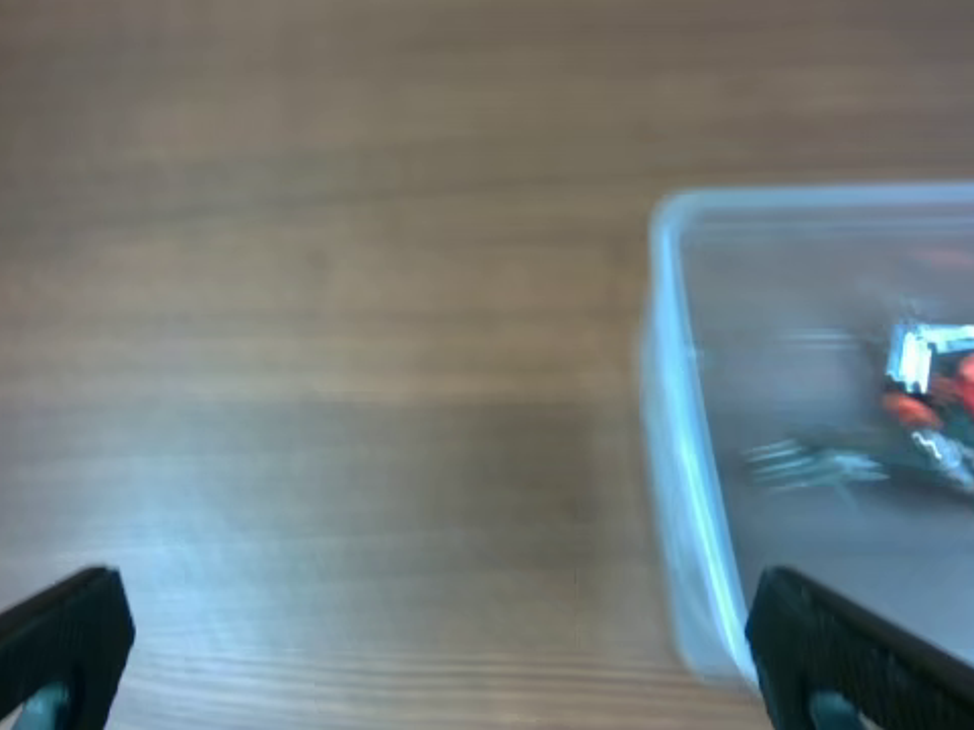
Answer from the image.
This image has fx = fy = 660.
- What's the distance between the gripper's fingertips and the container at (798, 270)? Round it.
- approx. 10 in
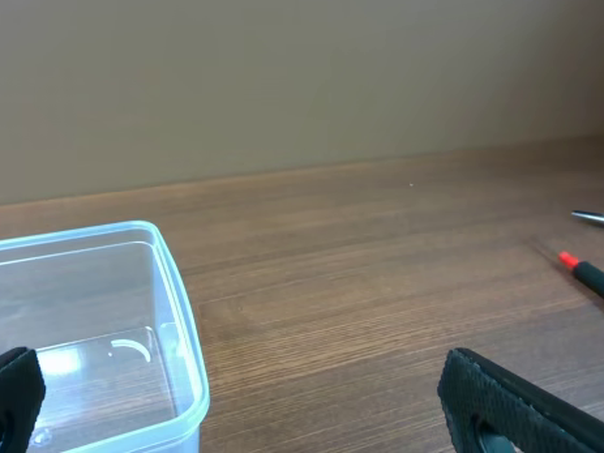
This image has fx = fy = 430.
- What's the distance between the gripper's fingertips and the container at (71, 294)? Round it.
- approx. 10 in
